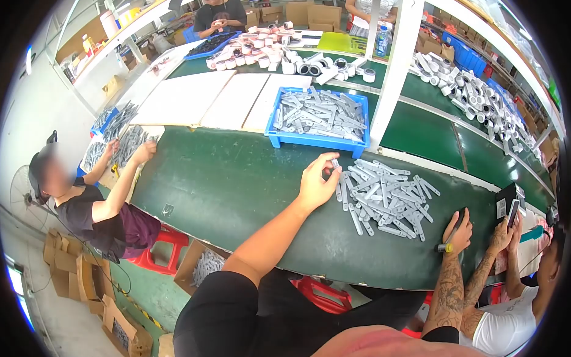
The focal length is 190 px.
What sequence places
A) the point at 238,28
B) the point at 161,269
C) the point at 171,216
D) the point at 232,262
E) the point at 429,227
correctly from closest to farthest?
the point at 232,262 < the point at 429,227 < the point at 171,216 < the point at 161,269 < the point at 238,28

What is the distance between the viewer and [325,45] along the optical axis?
969mm

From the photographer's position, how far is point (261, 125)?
2.151 ft

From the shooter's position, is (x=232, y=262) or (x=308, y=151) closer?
(x=232, y=262)

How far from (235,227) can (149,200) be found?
0.404 meters

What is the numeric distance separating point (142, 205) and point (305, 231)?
0.644 m

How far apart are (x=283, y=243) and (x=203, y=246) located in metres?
0.928

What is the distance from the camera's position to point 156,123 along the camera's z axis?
768 millimetres

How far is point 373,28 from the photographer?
0.662 meters

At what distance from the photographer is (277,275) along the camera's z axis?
56.7 centimetres

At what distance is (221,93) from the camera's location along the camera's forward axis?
77.4 cm

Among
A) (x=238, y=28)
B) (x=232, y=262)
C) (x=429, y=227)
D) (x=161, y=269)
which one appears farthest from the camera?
(x=238, y=28)

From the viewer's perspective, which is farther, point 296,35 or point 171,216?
point 296,35

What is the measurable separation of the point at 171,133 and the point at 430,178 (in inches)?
41.67

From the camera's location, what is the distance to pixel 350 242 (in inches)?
18.04

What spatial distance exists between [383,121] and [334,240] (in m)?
0.346

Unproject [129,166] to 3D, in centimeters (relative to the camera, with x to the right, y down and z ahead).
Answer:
(-60.5, -5.3, 53.8)

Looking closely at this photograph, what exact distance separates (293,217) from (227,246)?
8.85 inches

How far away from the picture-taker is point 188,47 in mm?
1164

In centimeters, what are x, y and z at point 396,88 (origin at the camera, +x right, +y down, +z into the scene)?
(24.8, -20.3, 32.9)

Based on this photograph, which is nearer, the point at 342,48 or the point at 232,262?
the point at 232,262

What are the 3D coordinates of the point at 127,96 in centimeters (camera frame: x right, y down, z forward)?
(-126.1, -67.7, 99.2)

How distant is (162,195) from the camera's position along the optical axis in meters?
0.600
